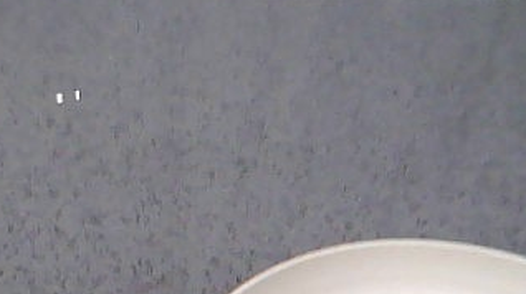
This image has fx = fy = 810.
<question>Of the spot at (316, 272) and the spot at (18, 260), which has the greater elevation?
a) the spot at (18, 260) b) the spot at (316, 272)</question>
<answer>b</answer>
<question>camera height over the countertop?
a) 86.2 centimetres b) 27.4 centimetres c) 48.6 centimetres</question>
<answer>b</answer>
